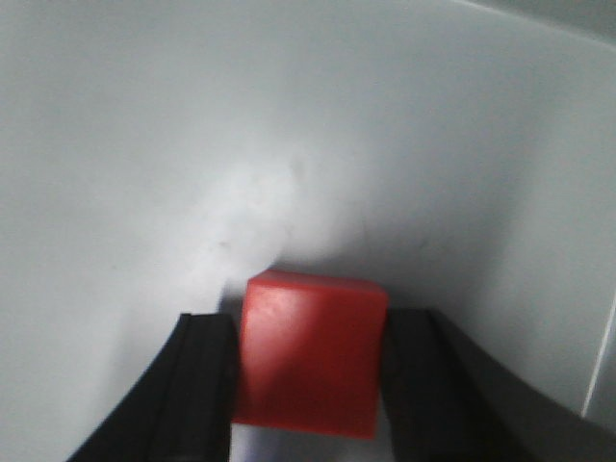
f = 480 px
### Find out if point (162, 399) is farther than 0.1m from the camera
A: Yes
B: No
B

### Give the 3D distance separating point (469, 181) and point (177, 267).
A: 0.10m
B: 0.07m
A

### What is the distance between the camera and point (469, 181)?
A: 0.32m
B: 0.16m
B

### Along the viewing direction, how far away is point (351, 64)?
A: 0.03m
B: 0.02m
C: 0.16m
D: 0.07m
C

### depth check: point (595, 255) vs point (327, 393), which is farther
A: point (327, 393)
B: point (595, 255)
B

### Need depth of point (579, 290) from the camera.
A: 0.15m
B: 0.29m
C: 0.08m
A

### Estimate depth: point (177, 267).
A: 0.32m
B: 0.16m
B

